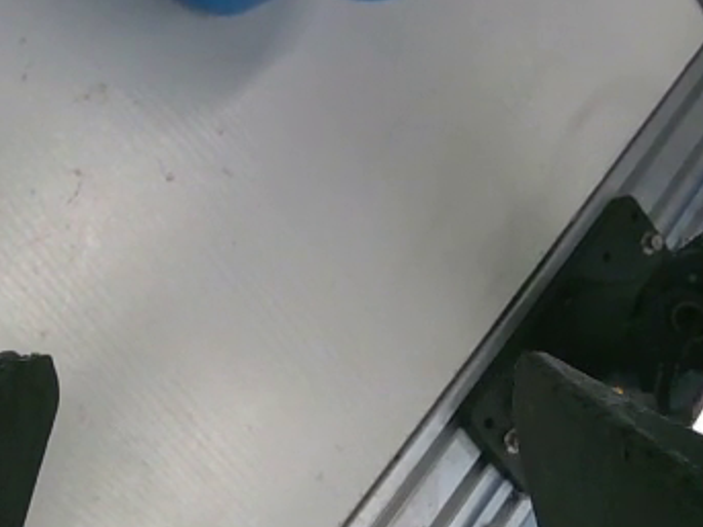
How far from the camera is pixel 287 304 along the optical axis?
0.400 meters

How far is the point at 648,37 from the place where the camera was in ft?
1.873

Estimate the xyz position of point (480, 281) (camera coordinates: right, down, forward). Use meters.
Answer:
(0.073, 0.011, 0.468)

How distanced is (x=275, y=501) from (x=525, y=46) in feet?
1.019

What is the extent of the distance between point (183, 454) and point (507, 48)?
30.8 cm

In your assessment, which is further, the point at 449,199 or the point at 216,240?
the point at 449,199

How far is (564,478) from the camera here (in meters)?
0.123

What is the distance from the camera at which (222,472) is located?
0.372 meters

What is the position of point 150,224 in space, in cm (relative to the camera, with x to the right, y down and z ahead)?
(-9.3, -1.8, 36.5)

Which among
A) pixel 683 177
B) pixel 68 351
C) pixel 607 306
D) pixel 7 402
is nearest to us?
pixel 7 402

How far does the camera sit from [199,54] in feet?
1.269

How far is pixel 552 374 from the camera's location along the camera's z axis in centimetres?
13.1

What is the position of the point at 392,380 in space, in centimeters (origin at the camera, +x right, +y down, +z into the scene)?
(2.1, 6.2, 42.9)

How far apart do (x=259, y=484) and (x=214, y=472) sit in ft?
0.081

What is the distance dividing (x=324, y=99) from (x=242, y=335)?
0.132m

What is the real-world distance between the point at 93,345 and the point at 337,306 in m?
0.127

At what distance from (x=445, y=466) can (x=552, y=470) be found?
32.9 centimetres

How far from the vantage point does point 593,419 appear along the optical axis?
0.368ft

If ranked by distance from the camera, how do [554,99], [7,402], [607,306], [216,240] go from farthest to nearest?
[554,99] → [607,306] → [216,240] → [7,402]

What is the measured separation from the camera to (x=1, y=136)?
33.2cm

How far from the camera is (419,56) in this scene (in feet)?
1.509

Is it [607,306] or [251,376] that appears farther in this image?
[607,306]
